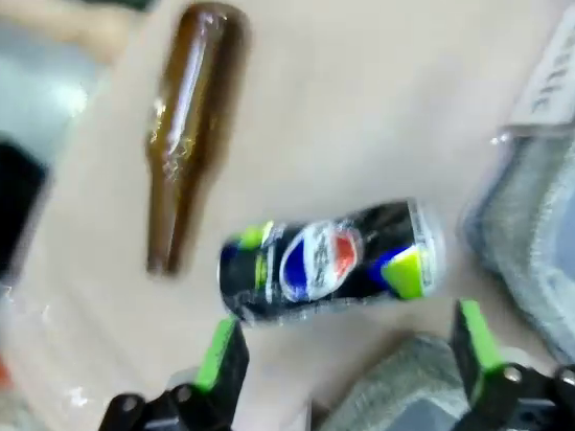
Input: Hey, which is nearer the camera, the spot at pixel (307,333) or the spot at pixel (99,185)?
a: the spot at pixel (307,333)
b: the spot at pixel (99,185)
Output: a
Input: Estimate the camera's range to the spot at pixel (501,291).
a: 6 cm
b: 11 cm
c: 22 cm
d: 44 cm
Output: c
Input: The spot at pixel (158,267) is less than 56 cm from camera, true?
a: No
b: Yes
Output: b
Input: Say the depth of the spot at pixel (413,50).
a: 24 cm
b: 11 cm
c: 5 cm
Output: a
